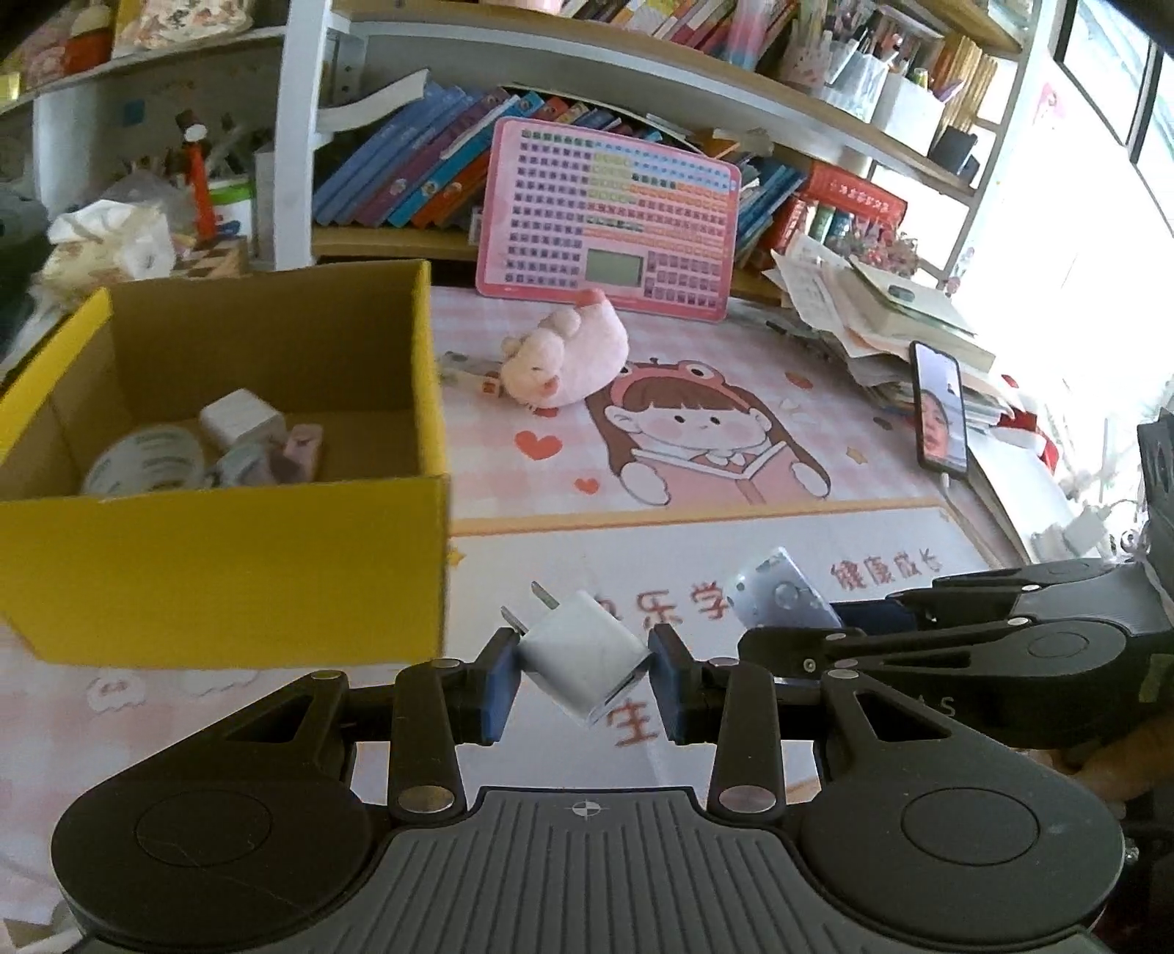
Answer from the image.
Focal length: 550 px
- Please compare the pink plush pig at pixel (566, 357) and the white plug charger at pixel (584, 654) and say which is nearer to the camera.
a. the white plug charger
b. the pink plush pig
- a
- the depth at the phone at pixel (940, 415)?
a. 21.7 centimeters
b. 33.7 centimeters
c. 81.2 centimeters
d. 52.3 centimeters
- d
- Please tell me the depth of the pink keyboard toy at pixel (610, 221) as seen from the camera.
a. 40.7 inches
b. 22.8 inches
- b
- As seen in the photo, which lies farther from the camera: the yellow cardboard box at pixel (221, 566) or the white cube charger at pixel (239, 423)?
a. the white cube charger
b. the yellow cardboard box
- a
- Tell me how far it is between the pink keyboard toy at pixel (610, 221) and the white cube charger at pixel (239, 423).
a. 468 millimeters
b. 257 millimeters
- a
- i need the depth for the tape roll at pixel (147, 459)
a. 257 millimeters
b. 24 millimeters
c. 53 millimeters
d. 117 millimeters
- a
